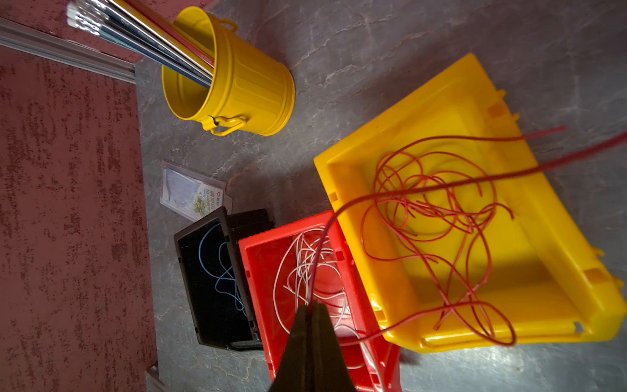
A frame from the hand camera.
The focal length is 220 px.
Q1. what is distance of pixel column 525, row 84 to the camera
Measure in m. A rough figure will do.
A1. Around 0.17 metres.

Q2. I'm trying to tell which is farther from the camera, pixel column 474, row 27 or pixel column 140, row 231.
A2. I think pixel column 140, row 231.

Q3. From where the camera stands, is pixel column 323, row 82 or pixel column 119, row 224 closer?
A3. Closer: pixel column 323, row 82

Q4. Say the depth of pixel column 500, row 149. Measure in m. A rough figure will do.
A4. Its depth is about 0.12 metres.

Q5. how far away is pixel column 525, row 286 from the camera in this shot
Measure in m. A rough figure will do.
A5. Looks like 0.17 metres.

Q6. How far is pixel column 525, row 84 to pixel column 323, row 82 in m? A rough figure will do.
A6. Straight line: 0.18 metres.

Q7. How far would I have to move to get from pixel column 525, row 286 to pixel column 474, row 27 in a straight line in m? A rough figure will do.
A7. Straight line: 0.20 metres.

